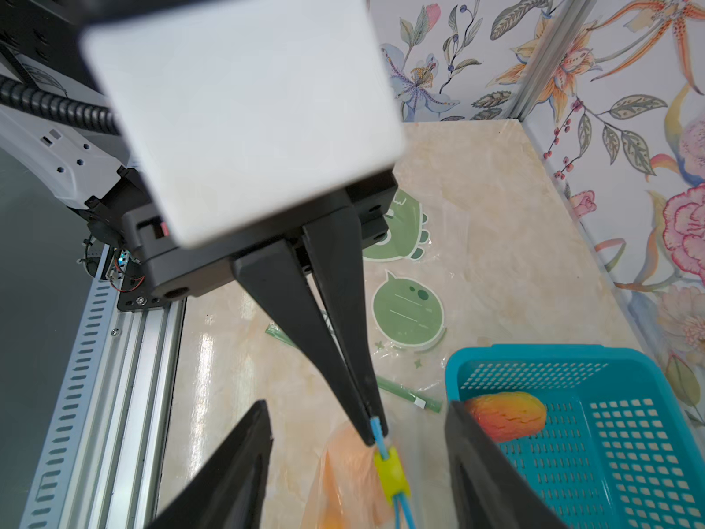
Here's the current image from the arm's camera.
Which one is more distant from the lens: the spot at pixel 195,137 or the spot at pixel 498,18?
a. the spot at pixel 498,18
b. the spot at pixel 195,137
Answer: a
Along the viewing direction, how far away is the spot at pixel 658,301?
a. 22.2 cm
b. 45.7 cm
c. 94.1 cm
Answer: b
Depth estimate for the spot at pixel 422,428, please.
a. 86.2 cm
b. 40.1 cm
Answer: b
